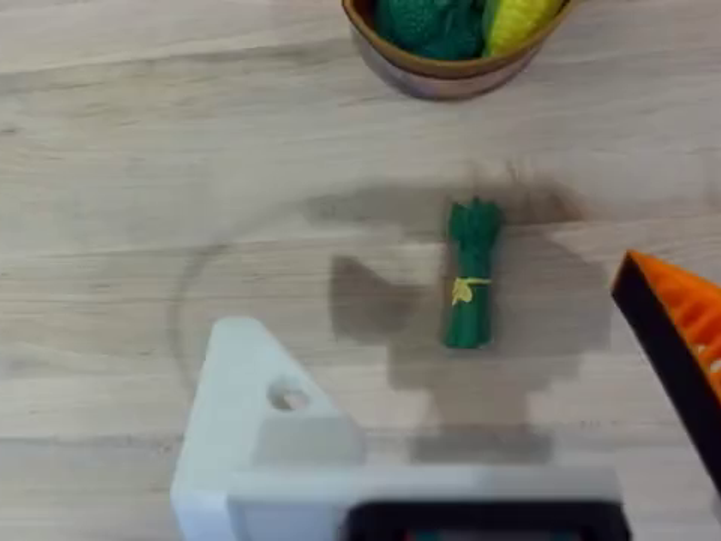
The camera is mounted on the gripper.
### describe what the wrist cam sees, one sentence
A green toy bundle of vegetables with a yellow tie lies on a pale wood table, with a bowl of green and yellow toy food above it and parts of a white and orange gripper at the edges.

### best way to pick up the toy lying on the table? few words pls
Grip across its narrow middle

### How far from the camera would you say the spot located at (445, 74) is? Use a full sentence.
The spot located at (445, 74) is at a depth of 33.7 centimetres.

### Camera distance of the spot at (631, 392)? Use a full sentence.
Measured from the camera, the spot at (631, 392) is 37.1 centimetres away.

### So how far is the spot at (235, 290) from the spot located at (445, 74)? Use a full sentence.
Between the spot at (235, 290) and the spot located at (445, 74), the distance is 20.8 centimetres.

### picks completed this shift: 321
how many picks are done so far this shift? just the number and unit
321 picks

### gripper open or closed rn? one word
Open

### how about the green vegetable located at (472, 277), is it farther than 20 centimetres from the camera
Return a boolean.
True

